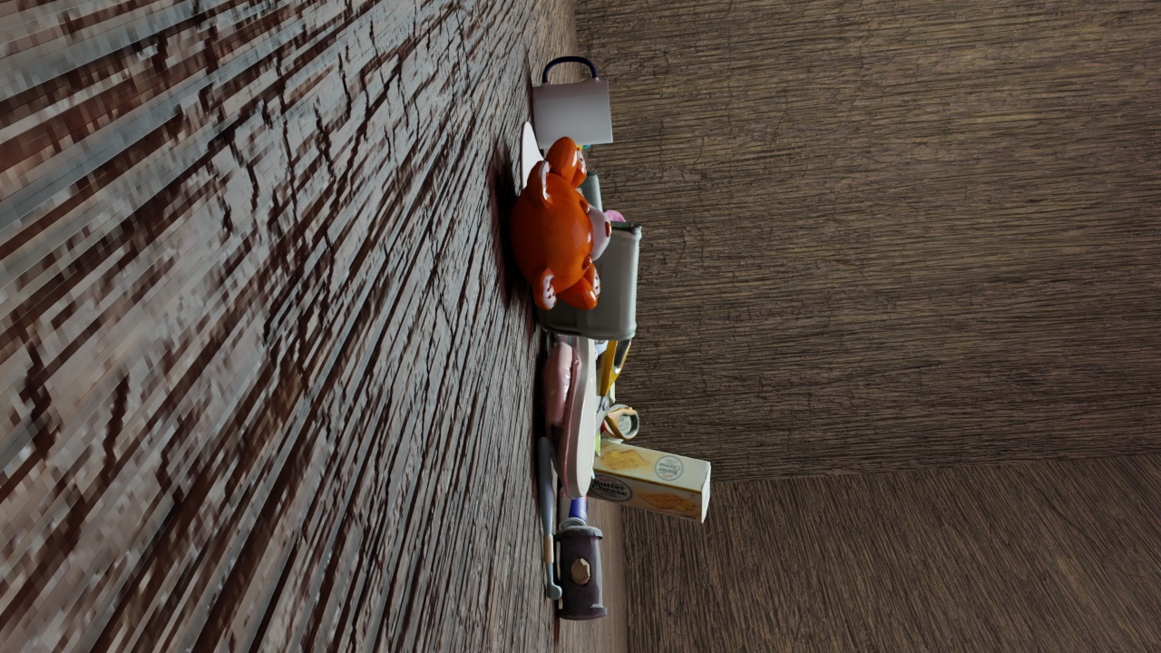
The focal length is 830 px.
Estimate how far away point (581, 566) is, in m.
0.996
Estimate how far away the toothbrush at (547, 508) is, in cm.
80.3
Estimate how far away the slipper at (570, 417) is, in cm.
90.9
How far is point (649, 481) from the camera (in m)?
1.319
